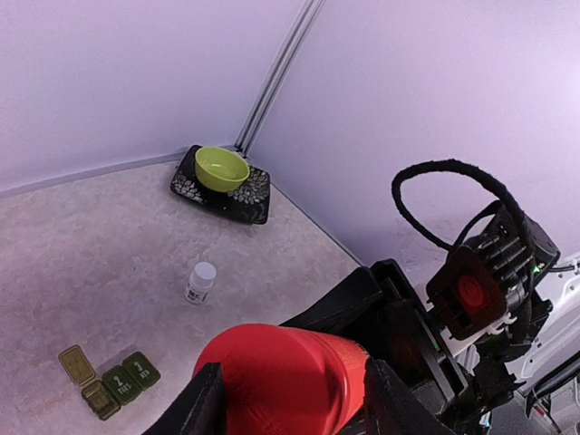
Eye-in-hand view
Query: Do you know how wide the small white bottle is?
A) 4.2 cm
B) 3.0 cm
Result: B)
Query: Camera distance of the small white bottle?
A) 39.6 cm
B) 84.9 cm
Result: A)
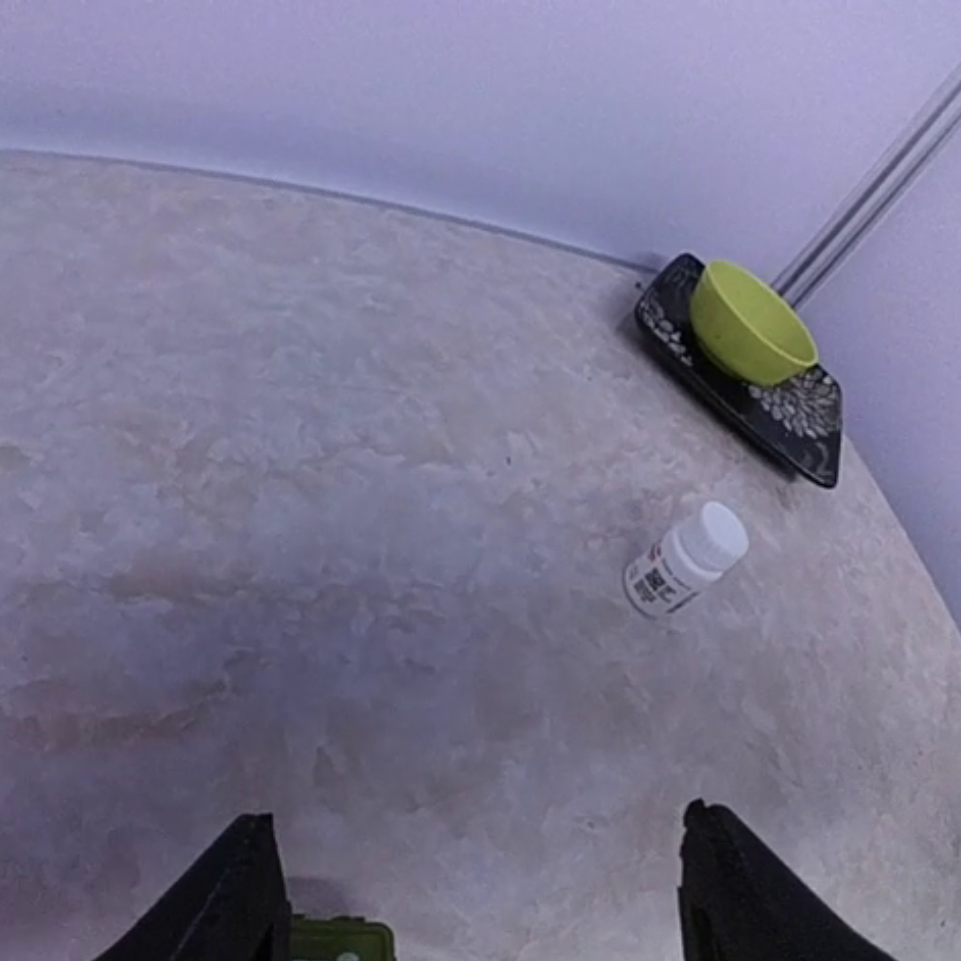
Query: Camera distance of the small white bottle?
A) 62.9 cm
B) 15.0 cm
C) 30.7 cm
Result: C)
